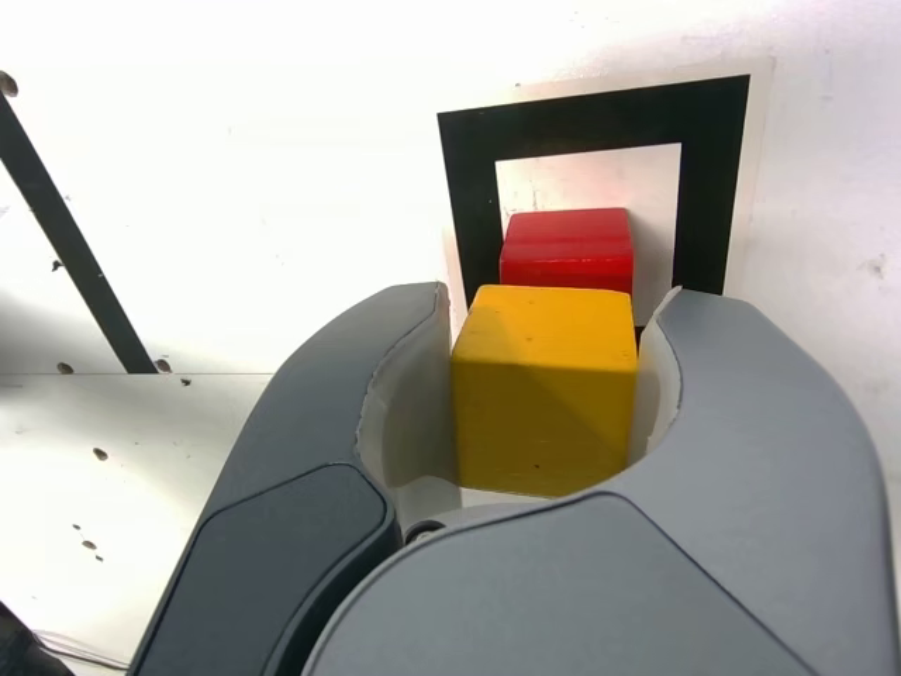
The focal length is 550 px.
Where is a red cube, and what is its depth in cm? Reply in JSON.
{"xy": [568, 249], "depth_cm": 16.5}
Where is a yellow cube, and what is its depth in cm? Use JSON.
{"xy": [542, 387], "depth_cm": 11.1}
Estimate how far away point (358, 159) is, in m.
0.201
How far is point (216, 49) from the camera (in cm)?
18.8
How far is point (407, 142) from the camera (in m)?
0.194
